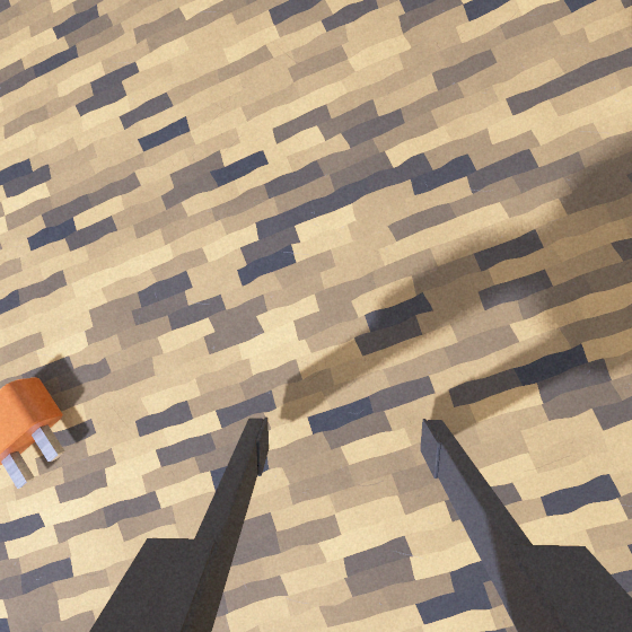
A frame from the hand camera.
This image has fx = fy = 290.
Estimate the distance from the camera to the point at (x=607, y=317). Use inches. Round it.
5 in

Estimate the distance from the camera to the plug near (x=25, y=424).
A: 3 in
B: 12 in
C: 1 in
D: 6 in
D

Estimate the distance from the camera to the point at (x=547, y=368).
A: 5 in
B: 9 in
A

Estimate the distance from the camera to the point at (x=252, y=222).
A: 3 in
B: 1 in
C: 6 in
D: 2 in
C

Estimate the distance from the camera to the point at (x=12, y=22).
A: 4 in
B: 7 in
B

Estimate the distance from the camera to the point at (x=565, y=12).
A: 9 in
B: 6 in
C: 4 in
B

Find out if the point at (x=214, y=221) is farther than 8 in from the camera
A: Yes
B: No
B

